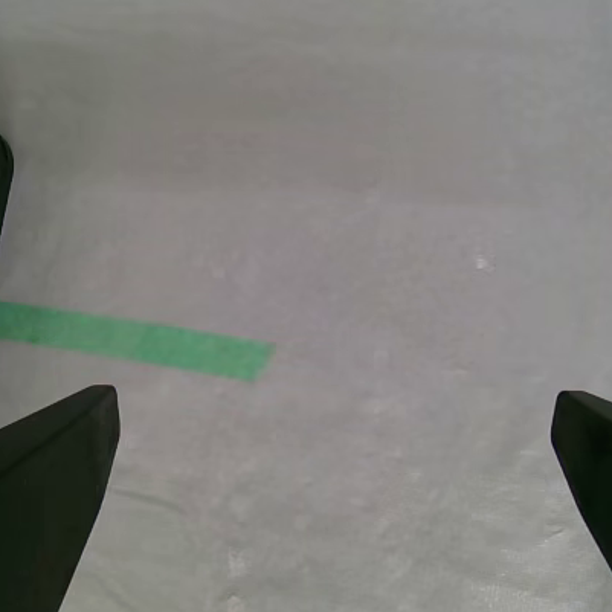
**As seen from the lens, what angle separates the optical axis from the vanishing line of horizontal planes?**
83 deg

